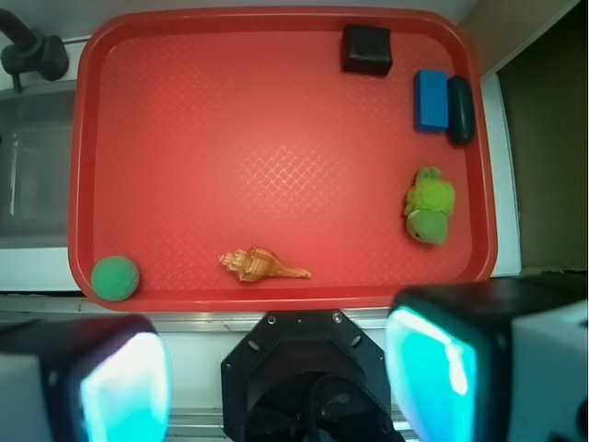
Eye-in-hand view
1. For my lab report, what is the width of the green dimpled ball, in m?
Just about 0.038 m.
2. What is the true 3D distance from the shell located at (254, 264) to the green dimpled ball located at (115, 273), in m?
0.120 m or so.
